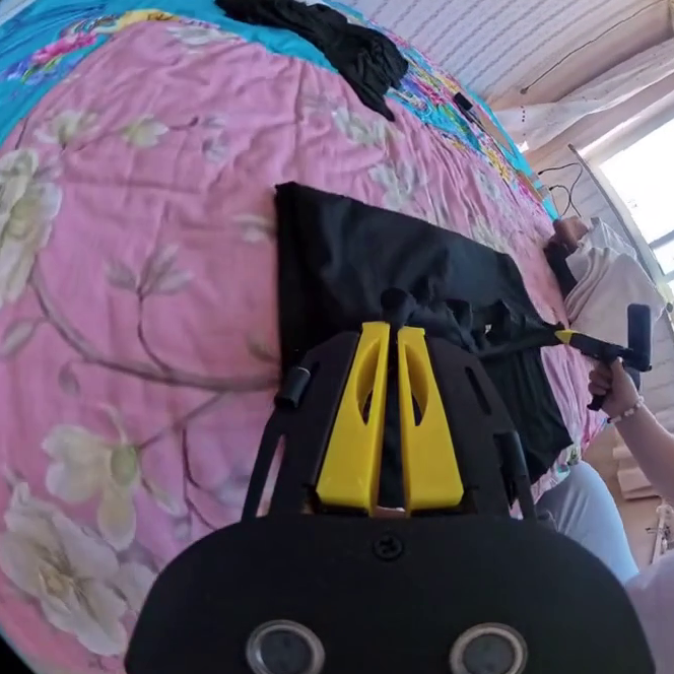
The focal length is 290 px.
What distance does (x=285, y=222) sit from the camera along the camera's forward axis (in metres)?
0.290

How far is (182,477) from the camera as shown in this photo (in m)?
0.178

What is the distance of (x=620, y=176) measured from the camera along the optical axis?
4.218 ft

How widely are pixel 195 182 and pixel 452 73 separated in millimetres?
2285

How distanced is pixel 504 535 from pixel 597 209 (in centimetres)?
253.0

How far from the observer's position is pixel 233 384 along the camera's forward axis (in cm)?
21.9

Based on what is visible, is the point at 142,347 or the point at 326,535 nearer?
the point at 326,535

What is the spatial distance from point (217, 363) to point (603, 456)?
2.409 metres

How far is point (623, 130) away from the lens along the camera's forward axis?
3.574 feet

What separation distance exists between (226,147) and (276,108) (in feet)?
0.488

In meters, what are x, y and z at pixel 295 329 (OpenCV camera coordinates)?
(-0.036, -0.007, 0.251)

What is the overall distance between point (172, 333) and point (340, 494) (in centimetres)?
19.6

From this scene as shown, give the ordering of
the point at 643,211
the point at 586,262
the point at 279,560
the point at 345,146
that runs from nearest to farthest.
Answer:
the point at 279,560
the point at 345,146
the point at 586,262
the point at 643,211

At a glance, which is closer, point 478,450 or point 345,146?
point 478,450

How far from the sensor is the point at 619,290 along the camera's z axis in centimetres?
55.2

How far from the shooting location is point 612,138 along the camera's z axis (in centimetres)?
120.7

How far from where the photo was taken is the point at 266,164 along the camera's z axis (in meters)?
0.313

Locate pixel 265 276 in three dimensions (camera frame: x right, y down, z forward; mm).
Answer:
(-67, -55, 260)

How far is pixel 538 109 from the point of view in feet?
4.570

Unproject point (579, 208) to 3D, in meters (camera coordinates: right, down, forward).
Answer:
(1.831, -1.006, 1.525)

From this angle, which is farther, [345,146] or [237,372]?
[345,146]

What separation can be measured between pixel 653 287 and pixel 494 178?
0.654 m

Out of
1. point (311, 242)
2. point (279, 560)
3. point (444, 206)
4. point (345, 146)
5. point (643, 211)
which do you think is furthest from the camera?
point (643, 211)
